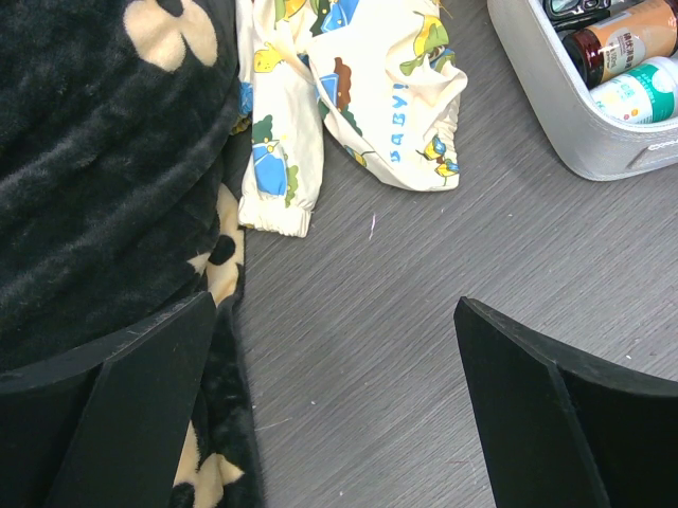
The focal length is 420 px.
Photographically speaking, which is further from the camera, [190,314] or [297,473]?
[297,473]

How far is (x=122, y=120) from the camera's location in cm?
25.2

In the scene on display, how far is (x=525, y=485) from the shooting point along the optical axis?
94 mm

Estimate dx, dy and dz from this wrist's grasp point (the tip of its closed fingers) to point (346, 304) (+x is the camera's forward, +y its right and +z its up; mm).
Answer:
(211, 9, -25)

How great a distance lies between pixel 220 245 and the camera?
388 millimetres

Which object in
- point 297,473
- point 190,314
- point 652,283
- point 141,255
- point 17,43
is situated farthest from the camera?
point 297,473

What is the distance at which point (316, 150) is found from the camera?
14.49 inches

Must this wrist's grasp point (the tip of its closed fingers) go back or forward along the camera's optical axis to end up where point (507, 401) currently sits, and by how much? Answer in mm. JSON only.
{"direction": "back", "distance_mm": 46}

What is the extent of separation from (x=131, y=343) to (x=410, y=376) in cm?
27.0

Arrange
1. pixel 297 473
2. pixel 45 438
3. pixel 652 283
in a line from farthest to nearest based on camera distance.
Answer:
pixel 297 473
pixel 652 283
pixel 45 438

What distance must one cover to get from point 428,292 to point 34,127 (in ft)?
0.931

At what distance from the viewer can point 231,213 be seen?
0.396m

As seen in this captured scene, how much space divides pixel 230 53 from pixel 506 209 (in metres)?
0.273

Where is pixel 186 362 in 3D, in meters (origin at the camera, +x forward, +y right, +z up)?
(0.123, -0.045, -0.032)

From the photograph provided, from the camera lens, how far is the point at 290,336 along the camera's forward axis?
37.0cm

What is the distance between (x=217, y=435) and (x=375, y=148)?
0.269 metres

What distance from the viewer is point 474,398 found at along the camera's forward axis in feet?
0.422

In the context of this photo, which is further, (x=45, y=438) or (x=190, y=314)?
(x=190, y=314)

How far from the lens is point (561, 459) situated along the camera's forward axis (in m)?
0.079

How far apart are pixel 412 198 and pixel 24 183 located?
272 millimetres

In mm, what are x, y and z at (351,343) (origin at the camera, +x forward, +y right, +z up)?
(352, 10, -74)

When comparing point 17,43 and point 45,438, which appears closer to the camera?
point 45,438

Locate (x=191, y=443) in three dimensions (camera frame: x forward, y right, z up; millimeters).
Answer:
(300, -108, -137)

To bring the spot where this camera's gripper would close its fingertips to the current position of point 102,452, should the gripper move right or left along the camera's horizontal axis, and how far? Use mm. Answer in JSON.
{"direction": "left", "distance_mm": 44}

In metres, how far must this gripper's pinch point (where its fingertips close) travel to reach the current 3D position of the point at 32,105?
0.198

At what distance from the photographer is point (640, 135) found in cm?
24.5

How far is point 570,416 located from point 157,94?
289 millimetres
